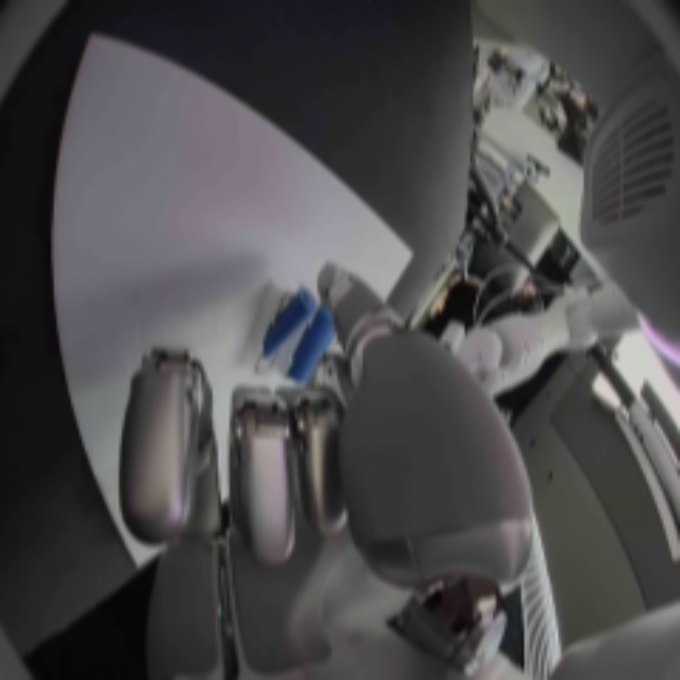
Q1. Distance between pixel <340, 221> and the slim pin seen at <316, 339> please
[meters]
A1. 0.07

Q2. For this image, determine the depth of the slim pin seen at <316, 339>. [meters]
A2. 0.18

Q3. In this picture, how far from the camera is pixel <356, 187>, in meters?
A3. 0.16

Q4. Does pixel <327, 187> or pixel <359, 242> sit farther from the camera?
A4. pixel <359, 242>

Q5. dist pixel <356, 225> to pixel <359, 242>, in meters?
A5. 0.02

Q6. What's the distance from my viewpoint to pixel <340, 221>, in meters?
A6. 0.16

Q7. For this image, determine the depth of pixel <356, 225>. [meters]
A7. 0.18

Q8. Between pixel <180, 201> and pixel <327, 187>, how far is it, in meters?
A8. 0.09

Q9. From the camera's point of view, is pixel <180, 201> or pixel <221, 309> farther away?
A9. pixel <221, 309>

